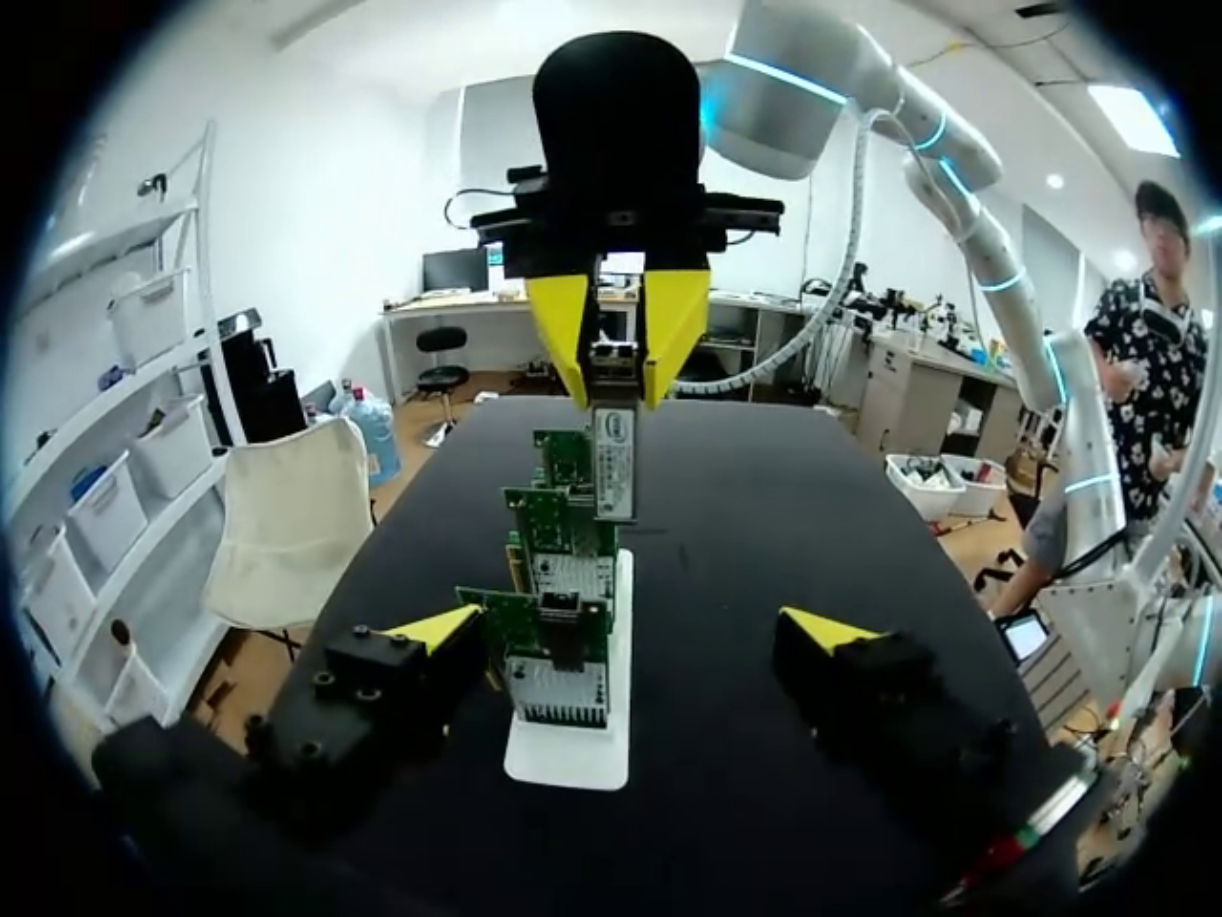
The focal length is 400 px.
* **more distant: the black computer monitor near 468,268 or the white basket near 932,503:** the black computer monitor
